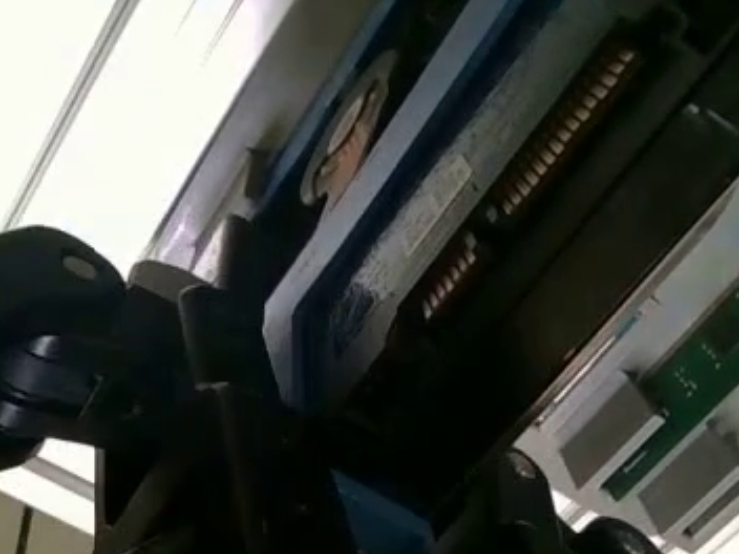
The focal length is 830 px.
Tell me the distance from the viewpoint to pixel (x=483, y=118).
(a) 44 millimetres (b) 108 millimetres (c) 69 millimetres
b
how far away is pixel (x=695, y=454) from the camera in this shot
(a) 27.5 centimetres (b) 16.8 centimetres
a
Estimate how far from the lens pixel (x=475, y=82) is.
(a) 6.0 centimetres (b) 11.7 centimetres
b
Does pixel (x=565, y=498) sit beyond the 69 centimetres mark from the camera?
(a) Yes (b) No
b
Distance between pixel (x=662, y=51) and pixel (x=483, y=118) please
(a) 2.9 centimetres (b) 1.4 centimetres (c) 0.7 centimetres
a
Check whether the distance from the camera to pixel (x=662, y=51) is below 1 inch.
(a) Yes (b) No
b
